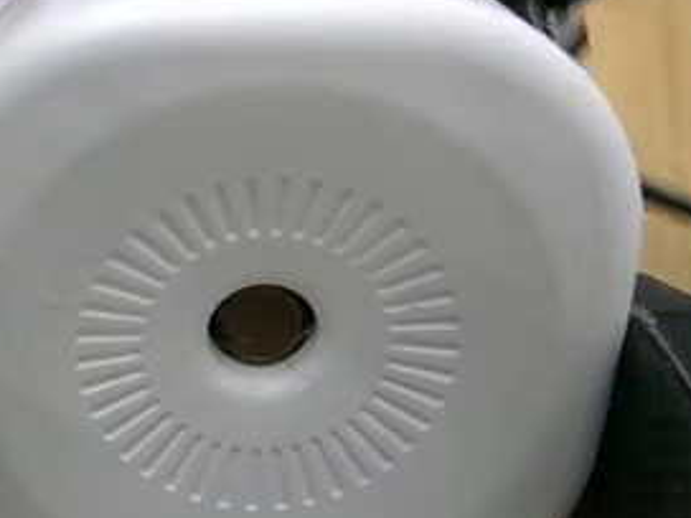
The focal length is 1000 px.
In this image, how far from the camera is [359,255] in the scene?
3.07 inches

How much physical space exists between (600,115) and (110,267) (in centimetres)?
3.8

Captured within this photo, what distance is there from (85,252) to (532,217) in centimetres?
3.3

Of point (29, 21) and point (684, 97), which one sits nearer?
point (29, 21)

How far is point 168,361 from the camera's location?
79 millimetres

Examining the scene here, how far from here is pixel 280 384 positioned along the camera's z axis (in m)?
0.082

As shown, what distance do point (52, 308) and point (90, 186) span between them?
0.011 meters

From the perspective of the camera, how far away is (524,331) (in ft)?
0.264

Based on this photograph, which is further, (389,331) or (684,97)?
(684,97)

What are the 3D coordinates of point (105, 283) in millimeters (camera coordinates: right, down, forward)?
(-18, 2, 74)

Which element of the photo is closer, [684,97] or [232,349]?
[232,349]

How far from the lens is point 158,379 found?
79mm

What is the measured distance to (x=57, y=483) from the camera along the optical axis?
0.079 m

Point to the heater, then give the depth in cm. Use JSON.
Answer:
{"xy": [265, 316], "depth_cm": 8.2}

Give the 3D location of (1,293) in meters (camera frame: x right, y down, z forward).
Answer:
(-0.026, 0.003, 0.072)

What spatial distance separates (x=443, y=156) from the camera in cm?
7.3

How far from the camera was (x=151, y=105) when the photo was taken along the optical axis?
6.8 centimetres
